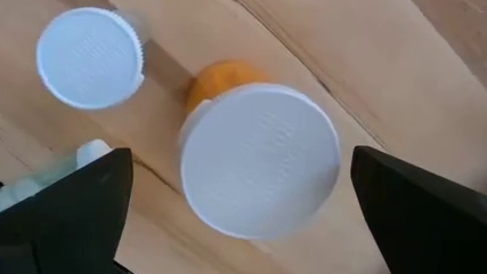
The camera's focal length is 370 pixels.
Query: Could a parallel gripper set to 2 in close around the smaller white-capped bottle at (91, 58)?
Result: yes
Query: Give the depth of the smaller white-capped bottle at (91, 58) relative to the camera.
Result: 9.5 cm
